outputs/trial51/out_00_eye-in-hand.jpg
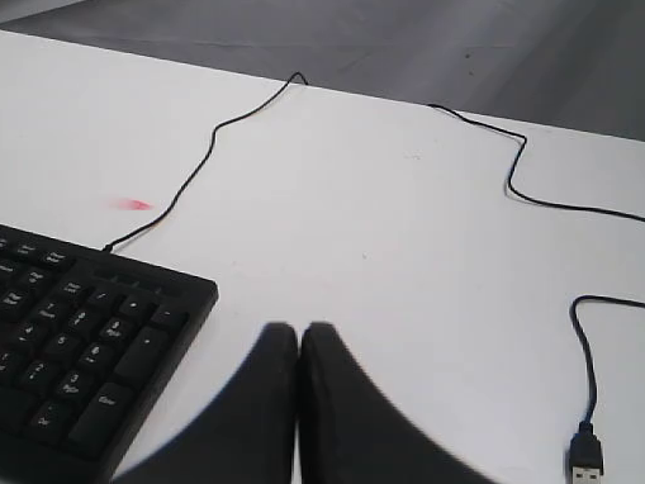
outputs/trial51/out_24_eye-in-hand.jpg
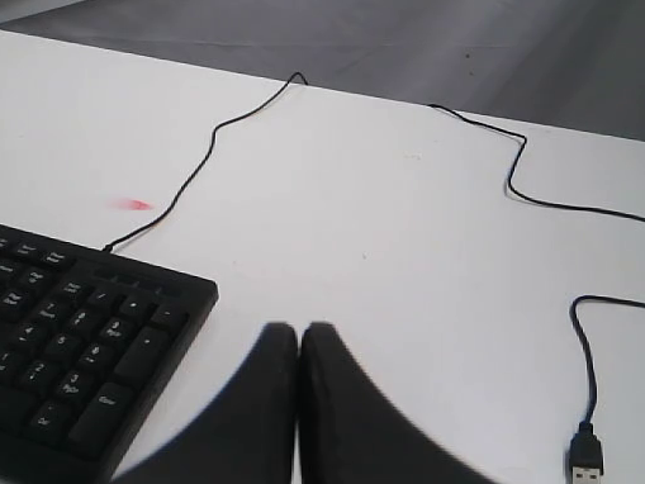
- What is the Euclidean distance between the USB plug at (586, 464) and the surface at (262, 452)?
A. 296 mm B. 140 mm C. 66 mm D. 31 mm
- A.
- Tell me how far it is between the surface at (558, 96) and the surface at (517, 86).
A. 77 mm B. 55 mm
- A.
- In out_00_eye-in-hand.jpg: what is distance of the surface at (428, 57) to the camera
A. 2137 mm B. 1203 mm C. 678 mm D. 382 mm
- B.
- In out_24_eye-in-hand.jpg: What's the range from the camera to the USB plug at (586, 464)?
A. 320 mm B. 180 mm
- A.
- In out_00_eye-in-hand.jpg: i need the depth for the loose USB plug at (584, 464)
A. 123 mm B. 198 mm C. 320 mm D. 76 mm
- C.
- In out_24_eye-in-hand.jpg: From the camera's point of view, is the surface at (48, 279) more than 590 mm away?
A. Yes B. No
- B.
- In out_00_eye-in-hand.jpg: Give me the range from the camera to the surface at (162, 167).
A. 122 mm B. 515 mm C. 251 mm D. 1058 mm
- B.
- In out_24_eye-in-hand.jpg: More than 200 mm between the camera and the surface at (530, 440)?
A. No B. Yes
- B.
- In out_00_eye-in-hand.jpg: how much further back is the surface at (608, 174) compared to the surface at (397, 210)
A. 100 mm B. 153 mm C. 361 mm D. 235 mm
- A.
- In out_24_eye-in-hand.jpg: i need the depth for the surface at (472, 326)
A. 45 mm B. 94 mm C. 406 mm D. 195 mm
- C.
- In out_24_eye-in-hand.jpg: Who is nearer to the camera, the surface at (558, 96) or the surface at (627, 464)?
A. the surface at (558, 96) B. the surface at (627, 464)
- B.
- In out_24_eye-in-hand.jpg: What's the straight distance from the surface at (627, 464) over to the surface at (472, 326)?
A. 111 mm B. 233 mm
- A.
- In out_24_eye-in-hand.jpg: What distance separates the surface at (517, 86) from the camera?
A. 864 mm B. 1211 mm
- B.
